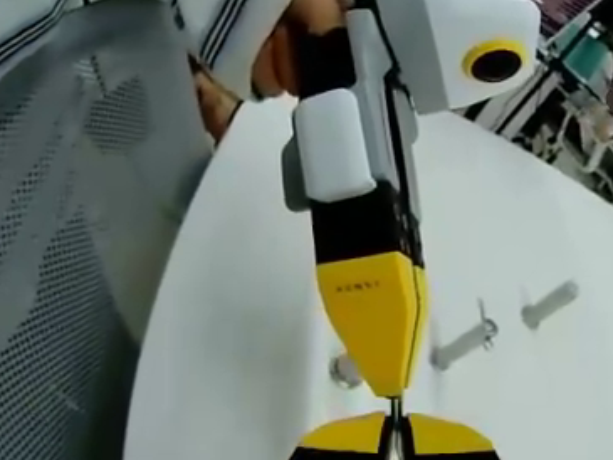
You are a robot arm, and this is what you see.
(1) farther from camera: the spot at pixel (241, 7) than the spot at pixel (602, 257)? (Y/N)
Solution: N.
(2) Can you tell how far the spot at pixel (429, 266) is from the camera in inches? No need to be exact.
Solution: 12
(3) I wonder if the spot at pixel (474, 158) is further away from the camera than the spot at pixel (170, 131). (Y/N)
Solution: Y.
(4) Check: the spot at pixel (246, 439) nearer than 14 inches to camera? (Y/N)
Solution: Y.
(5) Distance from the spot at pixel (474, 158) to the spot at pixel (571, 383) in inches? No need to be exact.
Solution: 13
